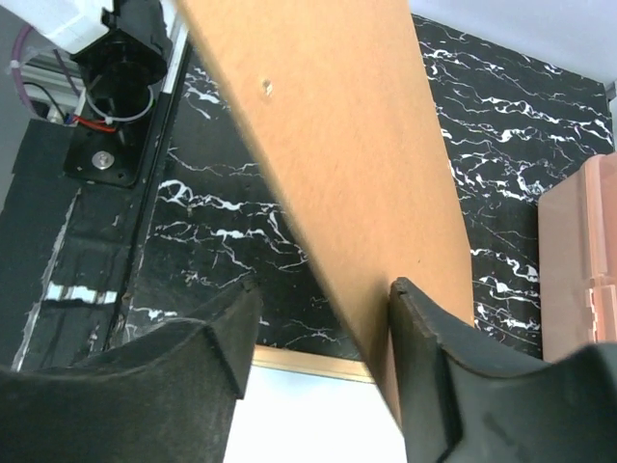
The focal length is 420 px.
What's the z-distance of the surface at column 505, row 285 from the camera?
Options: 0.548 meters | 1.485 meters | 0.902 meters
0.548 meters
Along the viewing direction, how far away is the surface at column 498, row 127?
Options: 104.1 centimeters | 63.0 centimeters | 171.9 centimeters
63.0 centimeters
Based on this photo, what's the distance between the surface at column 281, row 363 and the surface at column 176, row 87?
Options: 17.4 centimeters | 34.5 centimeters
34.5 centimeters
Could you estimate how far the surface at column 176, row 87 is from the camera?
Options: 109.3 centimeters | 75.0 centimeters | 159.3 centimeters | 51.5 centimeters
51.5 centimeters
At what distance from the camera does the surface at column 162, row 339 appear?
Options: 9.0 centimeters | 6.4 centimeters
9.0 centimeters
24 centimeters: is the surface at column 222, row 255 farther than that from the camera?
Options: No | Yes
Yes
